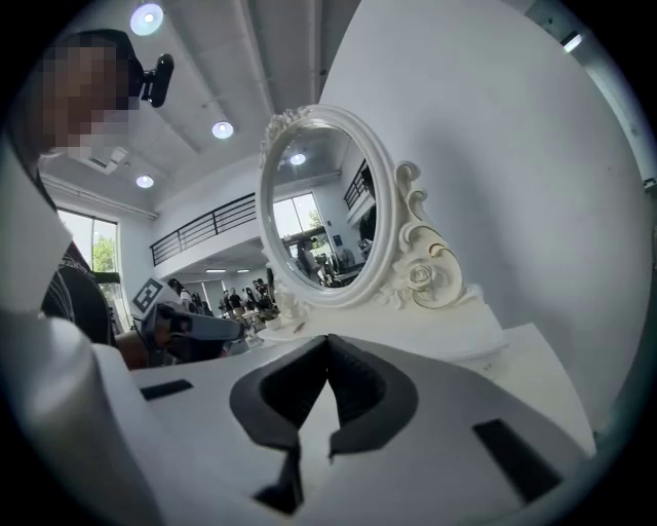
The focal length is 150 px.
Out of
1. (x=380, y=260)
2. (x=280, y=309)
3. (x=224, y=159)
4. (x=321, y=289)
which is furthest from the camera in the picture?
(x=224, y=159)

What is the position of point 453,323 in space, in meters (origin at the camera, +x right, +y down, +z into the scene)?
(0.235, 0.117, 0.234)

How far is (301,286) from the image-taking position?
1.748 ft

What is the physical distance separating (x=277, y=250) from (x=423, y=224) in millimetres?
512

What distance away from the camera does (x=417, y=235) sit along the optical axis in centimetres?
29.0

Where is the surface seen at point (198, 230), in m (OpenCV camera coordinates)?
(-3.612, -0.854, 3.526)

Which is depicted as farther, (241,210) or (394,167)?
(241,210)

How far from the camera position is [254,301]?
2.892 m

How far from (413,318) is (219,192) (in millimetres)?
4987

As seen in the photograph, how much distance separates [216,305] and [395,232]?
6.653 m

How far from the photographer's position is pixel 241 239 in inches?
142.87

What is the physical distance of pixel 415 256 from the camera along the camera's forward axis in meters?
0.301

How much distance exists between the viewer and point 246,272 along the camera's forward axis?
511.9cm

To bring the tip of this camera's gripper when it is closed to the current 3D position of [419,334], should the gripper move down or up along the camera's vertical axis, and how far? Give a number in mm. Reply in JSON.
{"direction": "down", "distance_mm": 89}

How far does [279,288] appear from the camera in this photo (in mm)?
619

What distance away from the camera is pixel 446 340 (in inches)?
8.05

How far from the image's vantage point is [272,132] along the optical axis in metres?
0.455

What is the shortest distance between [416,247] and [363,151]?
0.806 ft

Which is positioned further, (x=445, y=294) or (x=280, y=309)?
(x=280, y=309)

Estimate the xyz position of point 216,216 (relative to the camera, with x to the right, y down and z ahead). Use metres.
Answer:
(-3.048, -1.223, 3.577)

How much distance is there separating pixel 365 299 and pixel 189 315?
14.27 inches

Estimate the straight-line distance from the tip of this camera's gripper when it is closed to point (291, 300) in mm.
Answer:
507

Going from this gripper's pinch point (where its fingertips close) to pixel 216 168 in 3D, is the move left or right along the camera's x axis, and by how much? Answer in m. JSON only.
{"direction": "left", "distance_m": 3.212}

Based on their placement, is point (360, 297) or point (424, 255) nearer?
point (424, 255)

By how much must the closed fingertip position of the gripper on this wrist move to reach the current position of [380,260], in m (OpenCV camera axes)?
(0.123, -0.055, 0.229)

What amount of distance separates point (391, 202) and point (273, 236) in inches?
18.80

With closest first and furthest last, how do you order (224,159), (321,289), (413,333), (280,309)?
(413,333)
(321,289)
(280,309)
(224,159)
